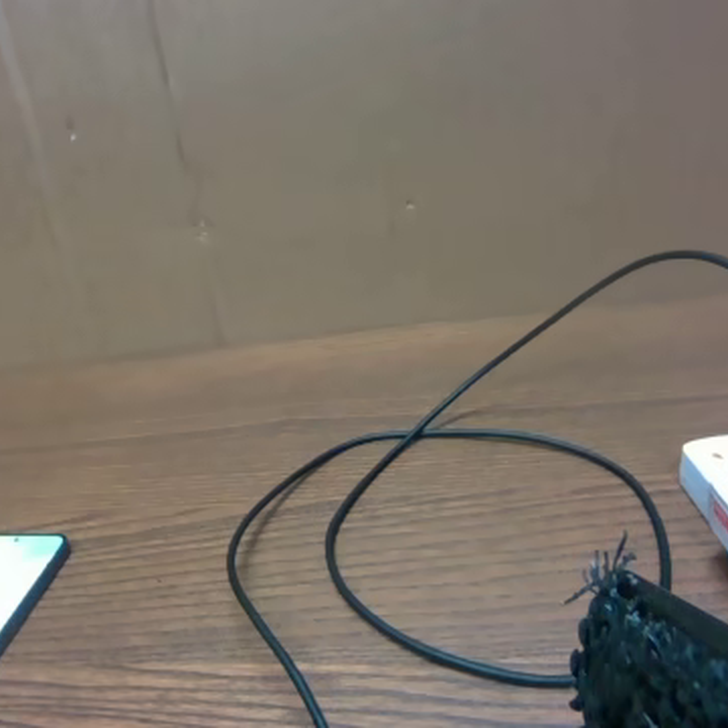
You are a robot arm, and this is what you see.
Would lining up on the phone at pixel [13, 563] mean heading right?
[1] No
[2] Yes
1
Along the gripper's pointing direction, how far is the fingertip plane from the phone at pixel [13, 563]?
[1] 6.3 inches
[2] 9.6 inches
2
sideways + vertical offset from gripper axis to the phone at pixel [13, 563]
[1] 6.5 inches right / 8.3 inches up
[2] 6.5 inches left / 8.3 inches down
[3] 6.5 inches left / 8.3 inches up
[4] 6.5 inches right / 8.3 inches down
2
